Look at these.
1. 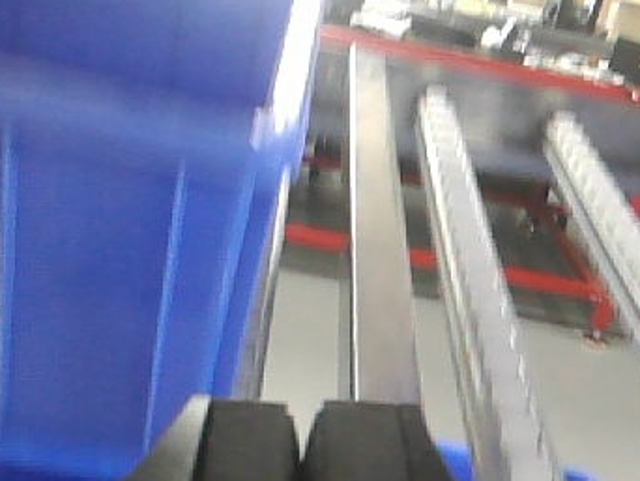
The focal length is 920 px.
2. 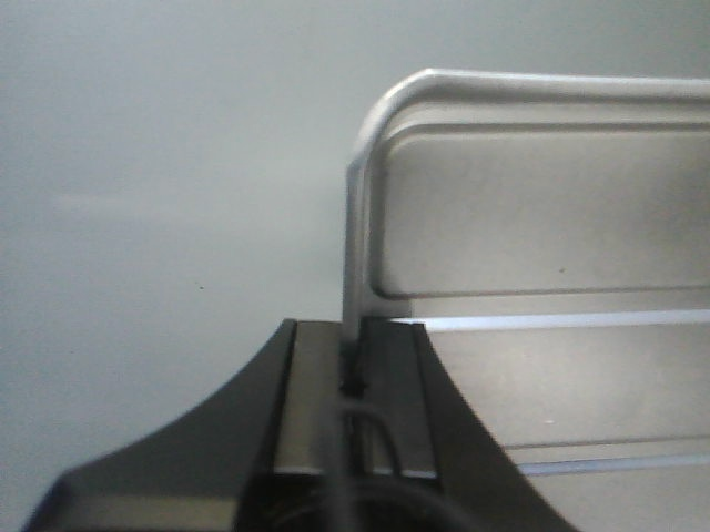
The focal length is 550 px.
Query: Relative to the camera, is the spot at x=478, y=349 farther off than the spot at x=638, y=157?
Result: Yep.
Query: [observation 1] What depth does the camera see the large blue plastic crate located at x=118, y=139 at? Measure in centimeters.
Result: The depth at the large blue plastic crate located at x=118, y=139 is 31.6 centimeters.
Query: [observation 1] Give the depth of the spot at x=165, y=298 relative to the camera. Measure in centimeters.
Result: The z-distance from the camera to the spot at x=165, y=298 is 35.1 centimeters.
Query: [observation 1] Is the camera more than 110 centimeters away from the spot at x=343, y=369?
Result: Nope.
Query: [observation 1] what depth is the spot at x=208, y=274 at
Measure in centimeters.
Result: In camera coordinates, the spot at x=208, y=274 has a depth of 34.4 centimeters.
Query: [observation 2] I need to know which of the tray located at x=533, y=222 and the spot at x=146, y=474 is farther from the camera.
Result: Between the tray located at x=533, y=222 and the spot at x=146, y=474, the object deeper in the scene is the tray located at x=533, y=222.
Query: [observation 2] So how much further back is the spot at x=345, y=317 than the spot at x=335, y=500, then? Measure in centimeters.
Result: The spot at x=345, y=317 is more remote from the camera than the spot at x=335, y=500 by 3.8 centimeters.
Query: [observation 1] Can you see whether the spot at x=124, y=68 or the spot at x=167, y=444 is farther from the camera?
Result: Of the spot at x=124, y=68 and the spot at x=167, y=444, the one with the larger depth is the spot at x=124, y=68.
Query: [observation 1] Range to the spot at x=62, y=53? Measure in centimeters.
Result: The range from the camera to the spot at x=62, y=53 is 75.9 centimeters.
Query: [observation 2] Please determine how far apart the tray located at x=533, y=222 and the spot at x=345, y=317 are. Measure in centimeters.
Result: Taking depth into account, the tray located at x=533, y=222 and the spot at x=345, y=317 are 5.6 centimeters apart.
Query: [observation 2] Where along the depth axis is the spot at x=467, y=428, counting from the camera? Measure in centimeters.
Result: In camera coordinates, the spot at x=467, y=428 has a depth of 8.6 centimeters.
